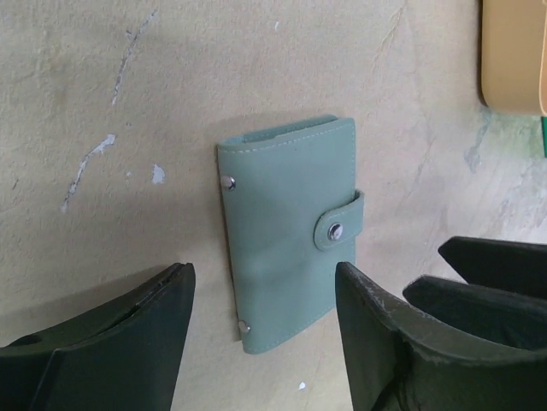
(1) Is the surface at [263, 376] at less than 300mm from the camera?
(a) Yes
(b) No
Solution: a
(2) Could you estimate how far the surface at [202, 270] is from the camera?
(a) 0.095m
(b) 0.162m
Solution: b
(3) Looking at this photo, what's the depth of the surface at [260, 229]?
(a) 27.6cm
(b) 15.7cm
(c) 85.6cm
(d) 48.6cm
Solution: b
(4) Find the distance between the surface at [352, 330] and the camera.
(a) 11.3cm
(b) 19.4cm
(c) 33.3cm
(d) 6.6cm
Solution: a
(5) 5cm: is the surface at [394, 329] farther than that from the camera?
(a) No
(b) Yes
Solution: b
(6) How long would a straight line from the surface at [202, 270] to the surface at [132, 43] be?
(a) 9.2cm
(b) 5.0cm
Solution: a
